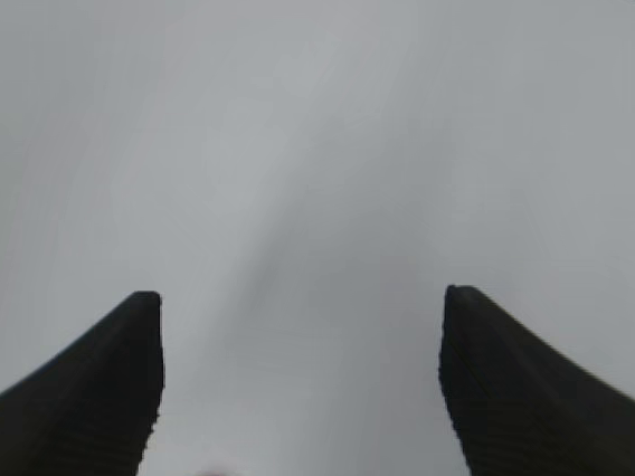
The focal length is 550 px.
Is the gap between the camera and the spot at (x=185, y=29) smaller than 30 inches? Reply YES or NO. Answer: YES
What depth would a depth sensor at the camera report for the spot at (x=404, y=412)? Use inches. Just the number. Answer: 10.3
i need the depth for the spot at (x=201, y=372)
Use inches. Just the number. Answer: 10.2
Can you estimate how far the spot at (x=477, y=168) is from the spot at (x=495, y=75)? Use inches. Just the number. Answer: 2.3
